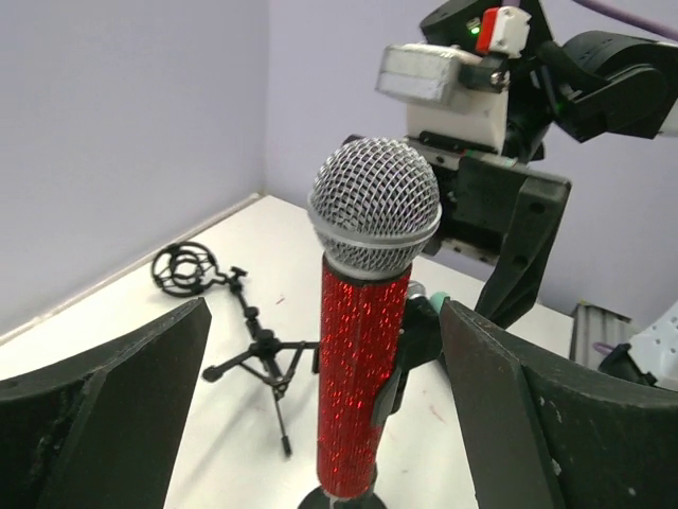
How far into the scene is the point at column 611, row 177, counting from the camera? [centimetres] 67.7 centimetres
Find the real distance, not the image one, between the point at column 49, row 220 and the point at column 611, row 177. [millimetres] 867 millimetres
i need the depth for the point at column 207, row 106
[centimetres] 76.4 centimetres
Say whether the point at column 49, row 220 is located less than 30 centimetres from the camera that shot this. no
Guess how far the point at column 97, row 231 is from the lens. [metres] 0.658 metres
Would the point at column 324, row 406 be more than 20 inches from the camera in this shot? no
